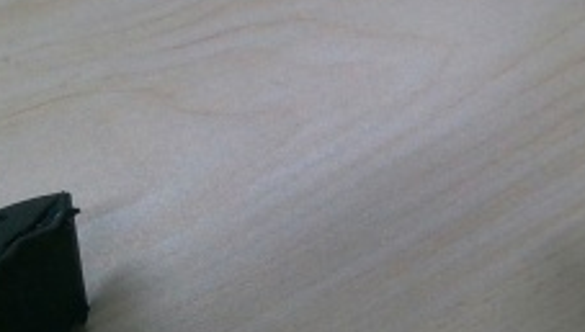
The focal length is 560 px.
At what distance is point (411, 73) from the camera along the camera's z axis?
0.391 feet

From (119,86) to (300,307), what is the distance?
0.061 m

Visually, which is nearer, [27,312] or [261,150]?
[27,312]

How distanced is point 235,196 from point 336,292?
26mm

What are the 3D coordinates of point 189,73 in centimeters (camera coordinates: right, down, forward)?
(-2.2, -2.0, 12.1)

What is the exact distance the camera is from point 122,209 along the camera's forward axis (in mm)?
106

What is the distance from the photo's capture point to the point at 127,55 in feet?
0.406

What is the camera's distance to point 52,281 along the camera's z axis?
77 mm

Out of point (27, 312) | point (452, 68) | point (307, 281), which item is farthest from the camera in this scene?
point (452, 68)

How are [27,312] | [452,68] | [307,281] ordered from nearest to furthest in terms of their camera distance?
[27,312]
[307,281]
[452,68]

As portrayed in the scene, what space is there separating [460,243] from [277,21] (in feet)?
0.207

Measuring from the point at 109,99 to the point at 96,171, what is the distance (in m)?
0.017

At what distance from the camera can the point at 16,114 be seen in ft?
0.384

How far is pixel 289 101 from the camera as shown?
117mm

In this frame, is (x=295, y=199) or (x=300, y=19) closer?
(x=295, y=199)

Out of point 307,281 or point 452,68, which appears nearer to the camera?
point 307,281

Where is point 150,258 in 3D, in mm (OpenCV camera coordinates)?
(-26, 17, 101)

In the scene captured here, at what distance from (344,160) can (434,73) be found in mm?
29

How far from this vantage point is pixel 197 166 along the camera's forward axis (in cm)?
11.0

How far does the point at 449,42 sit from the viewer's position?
12.3 centimetres

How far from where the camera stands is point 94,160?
0.111 meters

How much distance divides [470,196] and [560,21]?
50 mm

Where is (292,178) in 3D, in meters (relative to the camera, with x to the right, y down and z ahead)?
(0.000, 0.003, 0.108)
